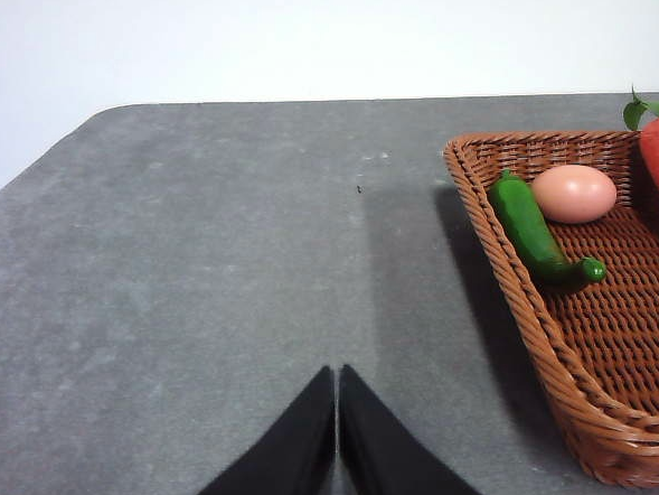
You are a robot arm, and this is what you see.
### Depth reading at pixel (385, 253)? A rough figure will do.
About 38 centimeters

### Which one is more in the foreground, the basket at (530, 325) or the tabletop at (118, 113)?
The basket

### what's the real distance pixel (46, 187) to the basket at (530, 325)
A rough figure will do.
About 46 centimeters

### Length of the straight line joining pixel (385, 253) and the tabletop at (118, 113)? A rough figure will do.
About 49 centimeters

### Is the gap between the camera and pixel (528, 152) smaller than 83 centimeters?
Yes

### Which of pixel (599, 493) and pixel (206, 333) is at the front, depth-wise?
Pixel (599, 493)

### Next: depth of pixel (209, 153) minus depth of pixel (498, 184). A rough figure will do.
About 19 centimeters

